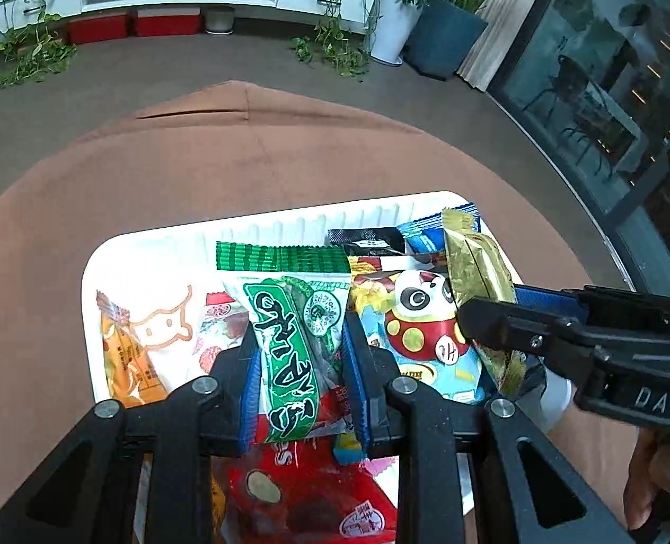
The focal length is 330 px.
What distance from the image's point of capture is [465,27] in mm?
1509

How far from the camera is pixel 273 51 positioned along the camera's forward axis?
1.411 m

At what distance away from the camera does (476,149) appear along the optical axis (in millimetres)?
1549

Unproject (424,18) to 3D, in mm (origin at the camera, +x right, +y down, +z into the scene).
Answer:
(611, -1550, 1542)

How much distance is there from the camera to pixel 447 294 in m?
0.165

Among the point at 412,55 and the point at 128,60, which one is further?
the point at 412,55

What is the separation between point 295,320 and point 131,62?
1613mm

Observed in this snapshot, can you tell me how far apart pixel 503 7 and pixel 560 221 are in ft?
5.050

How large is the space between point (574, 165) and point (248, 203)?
267.2 cm

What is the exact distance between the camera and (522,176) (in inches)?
63.64

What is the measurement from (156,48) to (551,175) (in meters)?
2.520

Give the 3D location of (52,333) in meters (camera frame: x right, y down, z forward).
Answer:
(-0.185, 0.048, 0.156)

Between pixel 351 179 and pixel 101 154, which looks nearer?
pixel 101 154

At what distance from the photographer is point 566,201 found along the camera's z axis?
5.732 feet

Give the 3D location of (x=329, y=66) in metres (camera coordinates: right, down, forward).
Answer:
(-0.007, -1.075, 1.482)

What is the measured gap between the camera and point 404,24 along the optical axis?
1507 millimetres

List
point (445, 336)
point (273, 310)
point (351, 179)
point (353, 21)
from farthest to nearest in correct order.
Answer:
point (353, 21) → point (351, 179) → point (445, 336) → point (273, 310)

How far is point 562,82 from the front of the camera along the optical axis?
5.747 ft

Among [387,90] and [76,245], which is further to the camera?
[387,90]

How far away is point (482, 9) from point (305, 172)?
2.323 metres

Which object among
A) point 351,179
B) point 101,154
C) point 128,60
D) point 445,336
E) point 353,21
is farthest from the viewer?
point 353,21

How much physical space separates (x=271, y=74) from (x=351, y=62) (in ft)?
1.679

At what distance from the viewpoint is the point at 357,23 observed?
1500 millimetres
